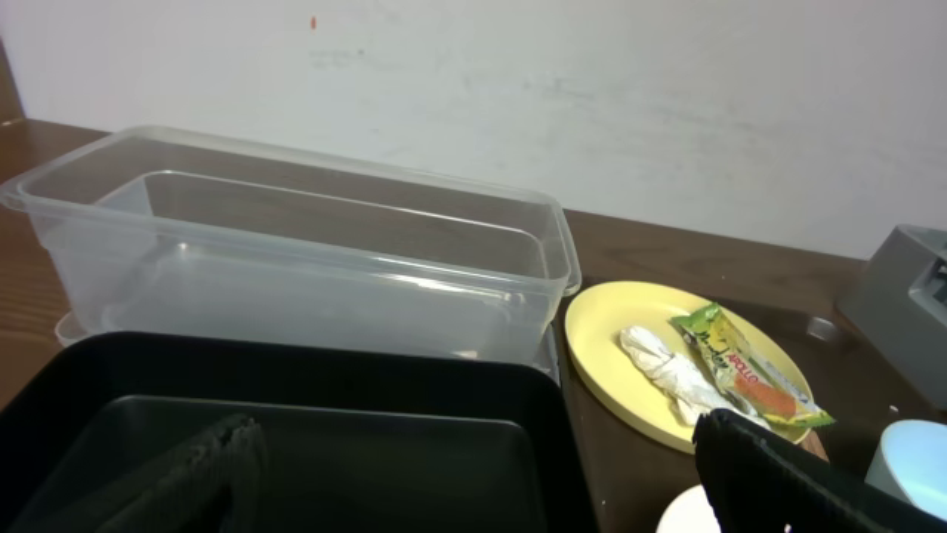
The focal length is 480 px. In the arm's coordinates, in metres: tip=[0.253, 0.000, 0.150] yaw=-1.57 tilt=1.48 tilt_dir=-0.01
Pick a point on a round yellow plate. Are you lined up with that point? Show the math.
Round yellow plate: at (619, 304)
Going straight down, the gripper lands: below the picture
Error right in the picture ≈ 0.153 m
Error up in the picture ≈ 0.281 m
Picture right, in the arm's axes = (cos(yaw), sin(yaw)) = (cos(-1.57), sin(-1.57)) = (0.001, -1.000)
Picture up, in the arm's axes = (-sin(yaw), cos(yaw)) = (1.000, 0.001)
Move = error right · picture right + error up · picture up = 0.153 · (0.001, -1.000) + 0.281 · (1.000, 0.001) = (0.281, -0.153) m
New position = tip + move = (0.253, 0.000) + (0.281, -0.153) = (0.534, -0.153) m
Distance to move = √(0.281² + (-0.153)²) = 0.320 m
Lined up (within 0.02 m)? 0.320 ≥ 0.02, so no
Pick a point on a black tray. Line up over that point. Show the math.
Black tray: at (419, 443)
Going straight down, the gripper lands: below the picture
Error right in the picture ≈ -0.004 m
Error up in the picture ≈ 0.123 m
Picture right, in the arm's axes = (cos(yaw), sin(yaw)) = (cos(-1.57), sin(-1.57)) = (0.001, -1.000)
Picture up, in the arm's axes = (-sin(yaw), cos(yaw)) = (1.000, 0.001)
Move = error right · picture right + error up · picture up = -0.004 · (0.001, -1.000) + 0.123 · (1.000, 0.001) = (0.123, 0.004) m
New position = tip + move = (0.253, 0.000) + (0.123, 0.004) = (0.376, 0.004) m
Distance to move = √(0.123² + 0.004²) = 0.123 m
Lined up already (within 0.02 m)? 0.123 ≥ 0.02, so no
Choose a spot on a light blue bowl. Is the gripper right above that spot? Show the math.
Light blue bowl: at (909, 464)
Going straight down, the gripper lands: below the picture
Error right in the picture ≈ 0.306 m
Error up in the picture ≈ 0.133 m
Picture right, in the arm's axes = (cos(yaw), sin(yaw)) = (cos(-1.57), sin(-1.57)) = (0.001, -1.000)
Picture up, in the arm's axes = (-sin(yaw), cos(yaw)) = (1.000, 0.001)
Move = error right · picture right + error up · picture up = 0.306 · (0.001, -1.000) + 0.133 · (1.000, 0.001) = (0.133, -0.306) m
New position = tip + move = (0.253, 0.000) + (0.133, -0.306) = (0.386, -0.306) m
Distance to move = √(0.133² + (-0.306)²) = 0.334 m
Lined up (within 0.02 m)? 0.334 ≥ 0.02, so no
